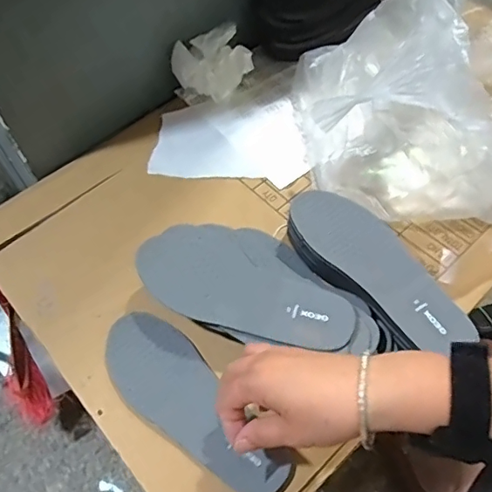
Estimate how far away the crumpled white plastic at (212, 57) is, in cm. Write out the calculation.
Opposite edges: (177, 80), (252, 52)
True size ≈ 9.9 cm
Apparent size = √((252 − 177)² + (80 − 52)²) = 80 px
Focal length ≈ 500 px
Distance from the camera = focal length × true size ÷ apparent size = 500 × 9.9 ÷ 80 = 61.9 cm
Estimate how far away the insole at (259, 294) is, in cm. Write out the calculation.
Opposite edges: (137, 249), (356, 316)
True size ≈ 20.3 cm
Apparent size = √((356 − 137)² + (316 − 249)²) = 229 px
Distance from the camera = focal length × true size ÷ apparent size = 500 × 20.3 ÷ 229 = 44.3 cm
